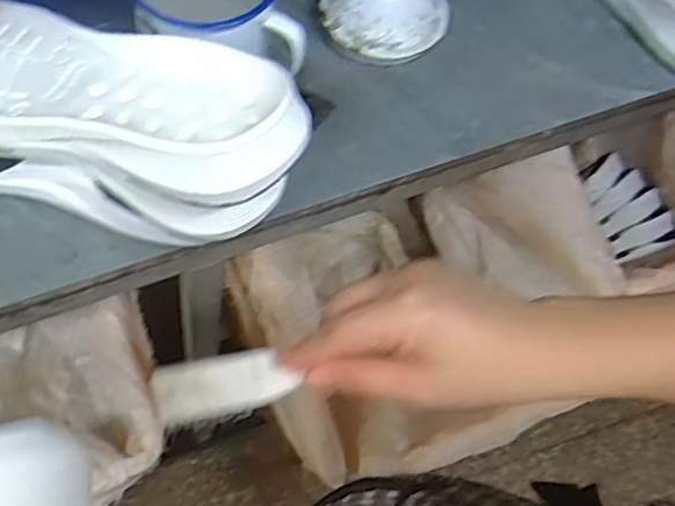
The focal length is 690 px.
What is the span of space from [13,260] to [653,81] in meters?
0.519

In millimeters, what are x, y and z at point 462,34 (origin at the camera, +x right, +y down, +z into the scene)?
(99, -183, 602)

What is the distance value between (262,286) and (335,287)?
1.164 feet

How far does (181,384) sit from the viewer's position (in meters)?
0.351

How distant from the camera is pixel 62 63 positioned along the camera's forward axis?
0.419 metres

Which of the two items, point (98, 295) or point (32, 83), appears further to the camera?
point (98, 295)

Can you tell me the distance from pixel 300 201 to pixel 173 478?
0.964 m

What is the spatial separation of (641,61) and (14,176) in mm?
509

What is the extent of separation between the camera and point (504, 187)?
1023 mm

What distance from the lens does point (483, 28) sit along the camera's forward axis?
2.014 ft

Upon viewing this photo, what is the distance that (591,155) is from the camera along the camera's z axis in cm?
153.3

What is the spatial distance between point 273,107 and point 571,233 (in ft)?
2.418

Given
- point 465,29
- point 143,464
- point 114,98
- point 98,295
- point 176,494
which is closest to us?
point 114,98

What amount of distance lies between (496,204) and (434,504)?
24.76 inches

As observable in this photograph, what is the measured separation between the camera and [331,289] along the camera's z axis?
47.34 inches

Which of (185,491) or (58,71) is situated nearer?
(58,71)

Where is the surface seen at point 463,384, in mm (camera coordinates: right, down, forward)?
(57, 62, 343)

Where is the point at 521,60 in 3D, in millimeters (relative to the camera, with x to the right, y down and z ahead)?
(146, -160, 607)

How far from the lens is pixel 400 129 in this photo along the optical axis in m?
0.548

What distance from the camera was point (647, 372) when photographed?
35.6 cm

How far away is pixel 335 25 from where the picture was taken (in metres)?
0.568

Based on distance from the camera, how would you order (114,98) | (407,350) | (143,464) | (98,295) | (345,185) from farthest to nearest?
(143,464) > (345,185) > (98,295) > (114,98) > (407,350)

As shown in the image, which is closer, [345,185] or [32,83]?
[32,83]
